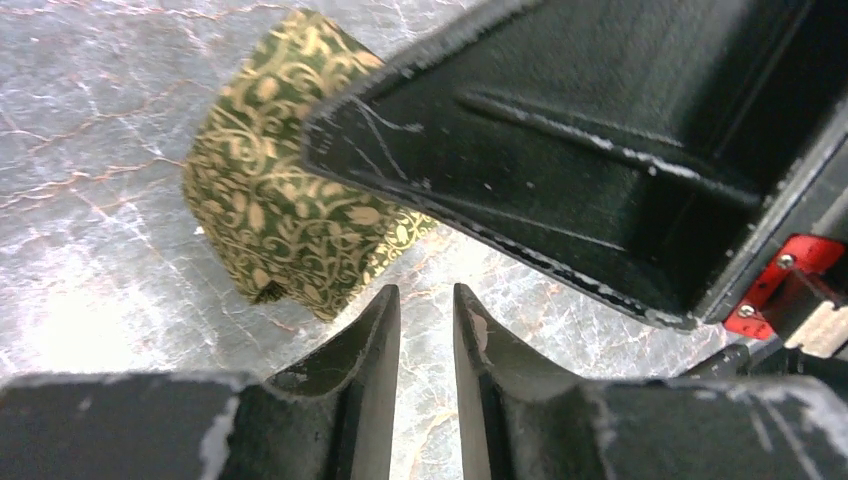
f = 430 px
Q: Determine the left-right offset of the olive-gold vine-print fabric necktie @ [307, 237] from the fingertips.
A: Left 2.7 cm.
